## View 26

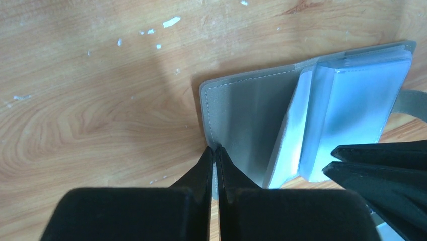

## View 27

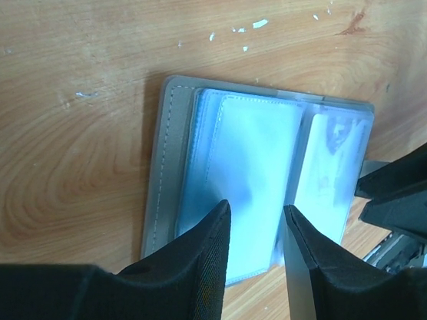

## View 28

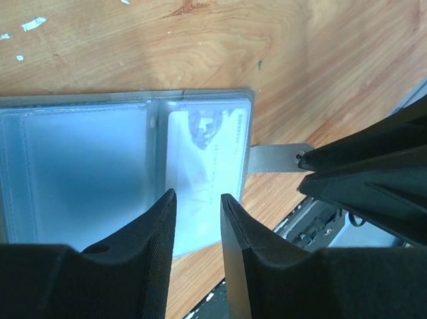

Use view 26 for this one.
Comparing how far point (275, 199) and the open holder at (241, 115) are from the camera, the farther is the open holder at (241, 115).
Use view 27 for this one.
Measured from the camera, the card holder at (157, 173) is 13.4 cm away.
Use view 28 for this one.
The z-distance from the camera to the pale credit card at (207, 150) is 16.0 cm.
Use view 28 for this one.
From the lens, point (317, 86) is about 25.2 cm away.
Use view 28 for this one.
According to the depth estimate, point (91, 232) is 13.2 cm from the camera.
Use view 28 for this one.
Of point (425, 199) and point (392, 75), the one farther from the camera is point (392, 75).
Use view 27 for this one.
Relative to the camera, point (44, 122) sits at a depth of 11.0 cm.
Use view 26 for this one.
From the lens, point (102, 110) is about 11.6 cm away.
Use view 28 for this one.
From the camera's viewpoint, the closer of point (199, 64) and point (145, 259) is point (145, 259).
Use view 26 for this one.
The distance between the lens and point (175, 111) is 13.0 cm.
